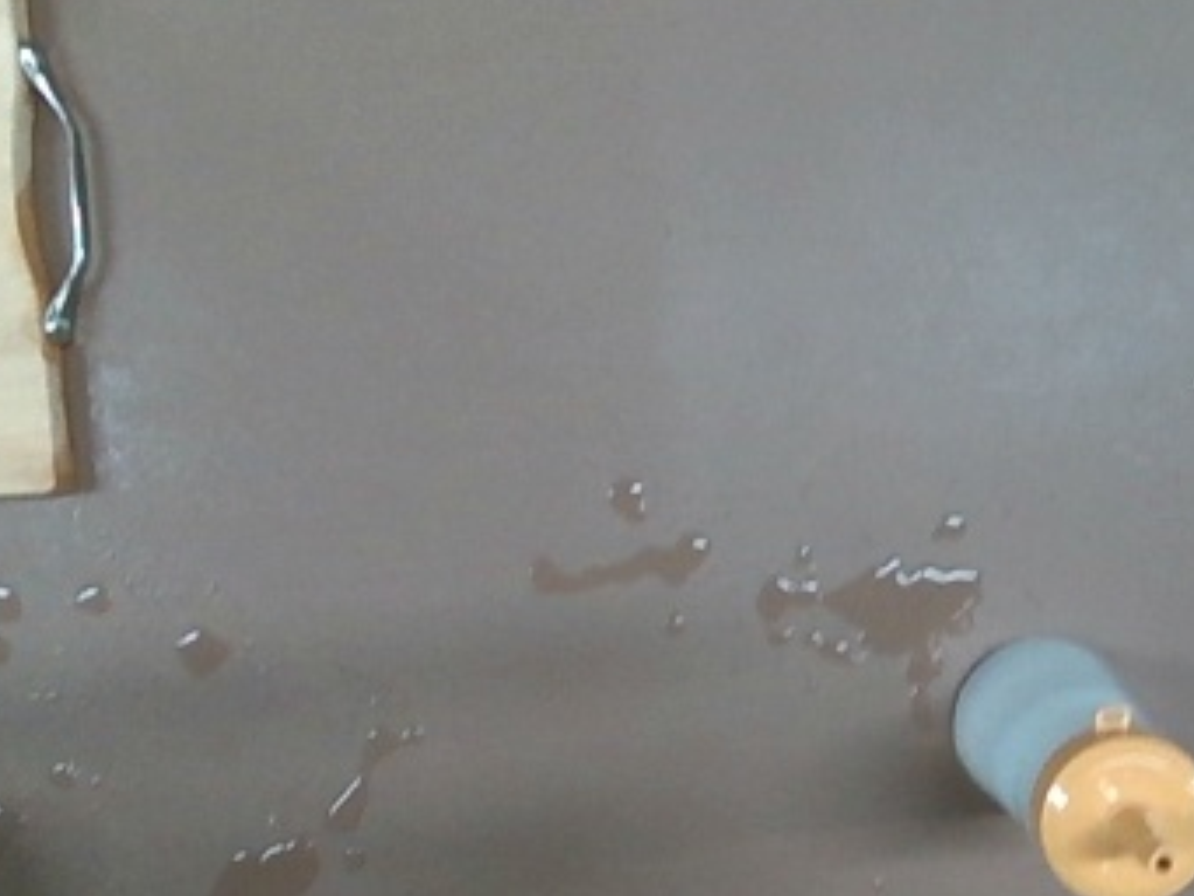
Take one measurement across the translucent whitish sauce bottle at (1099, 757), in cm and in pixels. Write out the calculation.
Physical size: about 4.6 cm
Edges: (1029, 823), (1139, 721)
Size in the image = sqrt((1139 - 1029)^2 + (823 - 721)^2) = 150 px
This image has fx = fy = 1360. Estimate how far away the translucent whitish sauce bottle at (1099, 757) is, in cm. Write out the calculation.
Distance = focal length * physical size / size in the image = 1360 * 4.6 / 150 = 41.7 cm
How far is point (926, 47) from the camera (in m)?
0.53
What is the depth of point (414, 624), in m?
0.57
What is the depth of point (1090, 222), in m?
0.54
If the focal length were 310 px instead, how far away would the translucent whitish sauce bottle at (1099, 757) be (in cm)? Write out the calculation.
Distance = focal length * physical size / size in the image = 310 * 4.6 / 150 = 9.5 cm
